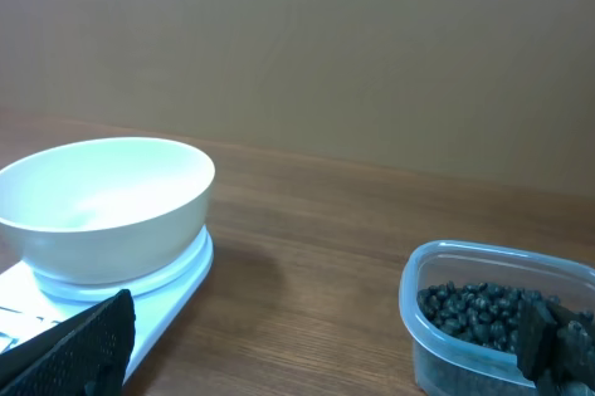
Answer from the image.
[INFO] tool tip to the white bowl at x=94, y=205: 0.370m
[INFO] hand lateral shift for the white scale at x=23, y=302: Left by 0.235m
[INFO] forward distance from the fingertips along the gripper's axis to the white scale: 0.162m
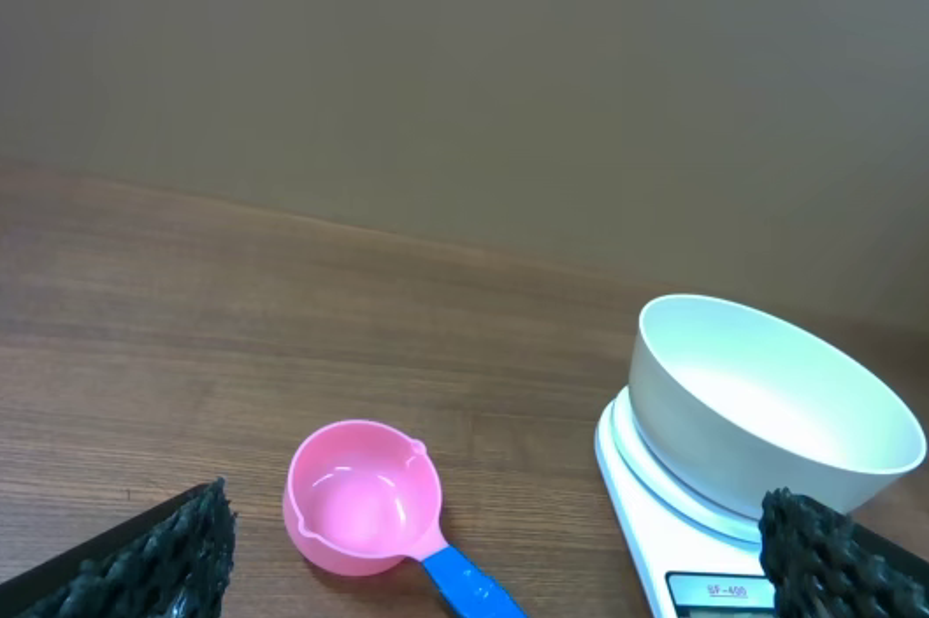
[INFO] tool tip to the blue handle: 0.177m
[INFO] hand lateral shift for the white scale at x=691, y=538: Right by 0.098m
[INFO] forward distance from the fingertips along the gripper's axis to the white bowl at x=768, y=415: 0.253m
